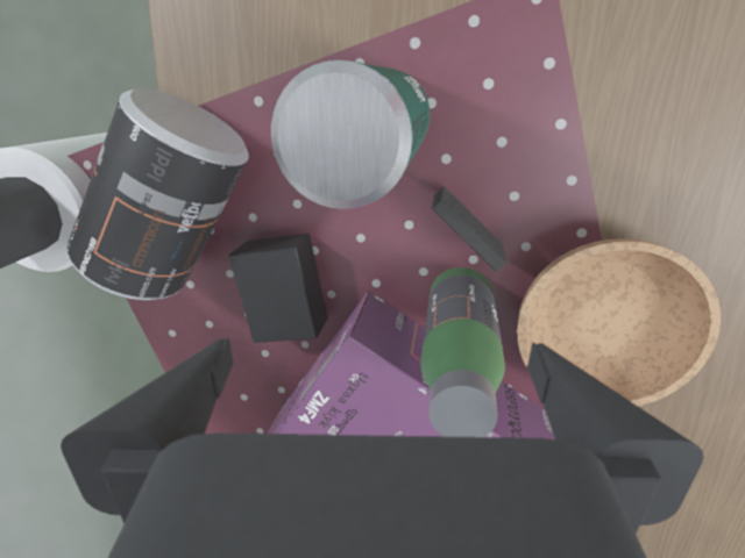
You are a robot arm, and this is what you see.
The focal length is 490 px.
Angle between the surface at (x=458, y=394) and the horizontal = 0°
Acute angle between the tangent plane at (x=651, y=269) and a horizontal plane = 40°
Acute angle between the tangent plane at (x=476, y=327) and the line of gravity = 1°
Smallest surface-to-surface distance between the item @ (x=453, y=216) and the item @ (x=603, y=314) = 22 mm
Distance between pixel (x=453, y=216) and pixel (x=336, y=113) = 123 mm
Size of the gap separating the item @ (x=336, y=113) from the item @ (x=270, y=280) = 67 mm
